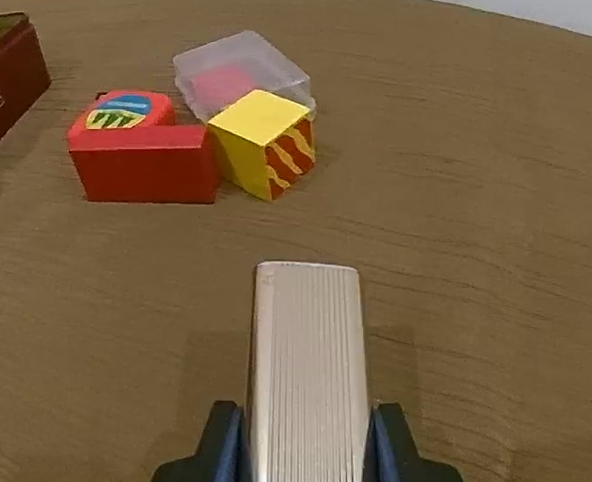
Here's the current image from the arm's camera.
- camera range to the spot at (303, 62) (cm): 30.3
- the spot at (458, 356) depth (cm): 16.5
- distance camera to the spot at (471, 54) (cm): 30.3
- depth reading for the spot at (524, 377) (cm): 15.7
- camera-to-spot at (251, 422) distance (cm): 10.0
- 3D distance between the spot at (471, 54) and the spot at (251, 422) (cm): 27.6
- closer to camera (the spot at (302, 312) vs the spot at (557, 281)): spot at (302, 312)
